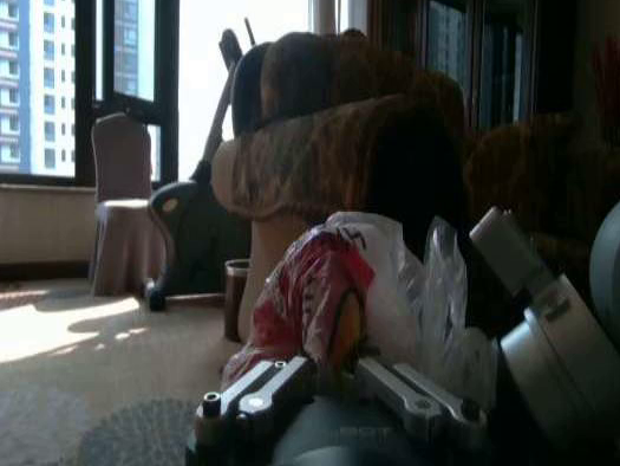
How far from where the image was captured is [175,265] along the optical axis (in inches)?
86.31

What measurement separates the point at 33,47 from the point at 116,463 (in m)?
2.520

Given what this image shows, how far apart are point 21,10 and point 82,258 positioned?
1284mm

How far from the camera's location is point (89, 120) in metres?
2.739

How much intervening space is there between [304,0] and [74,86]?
202.7 cm

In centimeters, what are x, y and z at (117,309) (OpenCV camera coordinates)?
(-101.9, 30.2, 202.6)

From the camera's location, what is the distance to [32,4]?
252.5cm

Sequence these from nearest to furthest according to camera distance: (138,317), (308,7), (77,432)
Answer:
1. (77,432)
2. (138,317)
3. (308,7)

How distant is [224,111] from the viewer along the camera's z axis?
7.921 feet

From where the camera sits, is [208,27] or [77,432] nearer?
[77,432]

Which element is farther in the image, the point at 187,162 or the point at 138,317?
the point at 187,162

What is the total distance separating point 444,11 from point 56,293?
3324 mm

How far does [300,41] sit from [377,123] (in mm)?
746

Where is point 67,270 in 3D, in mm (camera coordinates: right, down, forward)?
(-1639, 188, 2582)

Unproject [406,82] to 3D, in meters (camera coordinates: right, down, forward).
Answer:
(0.410, -0.478, 1.620)

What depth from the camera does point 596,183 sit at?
47.69 inches

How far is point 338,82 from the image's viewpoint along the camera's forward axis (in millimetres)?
1414

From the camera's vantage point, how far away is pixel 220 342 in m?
1.678

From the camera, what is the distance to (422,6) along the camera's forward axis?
10.723ft

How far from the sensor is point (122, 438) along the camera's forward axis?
1.022 metres

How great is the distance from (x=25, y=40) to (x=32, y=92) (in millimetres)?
253

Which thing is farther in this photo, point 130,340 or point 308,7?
point 308,7

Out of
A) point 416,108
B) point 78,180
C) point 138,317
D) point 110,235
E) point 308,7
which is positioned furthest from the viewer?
point 308,7
